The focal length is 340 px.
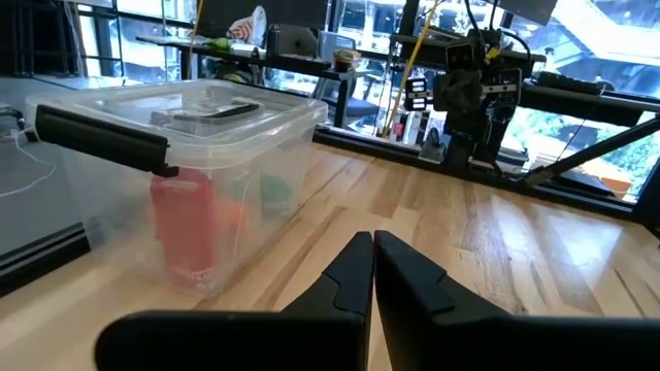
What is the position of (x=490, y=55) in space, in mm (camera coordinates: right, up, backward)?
(279, 237, -586)

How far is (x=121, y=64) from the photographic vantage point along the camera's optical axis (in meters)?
3.89

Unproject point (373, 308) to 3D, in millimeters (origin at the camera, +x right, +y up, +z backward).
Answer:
(41, -120, -333)

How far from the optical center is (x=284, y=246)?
0.41 m

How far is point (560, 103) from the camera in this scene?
98.8 centimetres

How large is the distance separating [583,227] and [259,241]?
0.57 m

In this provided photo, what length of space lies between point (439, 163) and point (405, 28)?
0.59 meters

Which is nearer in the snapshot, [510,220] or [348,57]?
[510,220]

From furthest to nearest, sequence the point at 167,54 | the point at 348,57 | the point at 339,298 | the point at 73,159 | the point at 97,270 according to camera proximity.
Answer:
the point at 167,54, the point at 348,57, the point at 97,270, the point at 73,159, the point at 339,298

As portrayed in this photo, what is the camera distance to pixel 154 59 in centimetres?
379.7

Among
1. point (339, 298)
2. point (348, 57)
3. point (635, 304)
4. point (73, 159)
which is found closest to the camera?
point (339, 298)

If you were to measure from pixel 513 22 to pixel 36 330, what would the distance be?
1.54 meters

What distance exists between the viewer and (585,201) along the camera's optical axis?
2.218ft

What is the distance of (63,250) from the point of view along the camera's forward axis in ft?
1.07

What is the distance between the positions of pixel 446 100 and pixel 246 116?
0.35 meters

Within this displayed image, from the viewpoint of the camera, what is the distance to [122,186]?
289mm

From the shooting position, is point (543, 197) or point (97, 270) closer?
point (97, 270)

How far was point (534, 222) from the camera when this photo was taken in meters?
0.58

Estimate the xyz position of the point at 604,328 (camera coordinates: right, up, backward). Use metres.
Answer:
(0.028, -0.014, -0.034)

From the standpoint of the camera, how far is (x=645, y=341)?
0.03m

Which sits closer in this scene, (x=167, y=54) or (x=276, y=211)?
(x=276, y=211)

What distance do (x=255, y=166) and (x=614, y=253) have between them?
22.17 inches

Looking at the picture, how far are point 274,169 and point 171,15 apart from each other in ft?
13.13
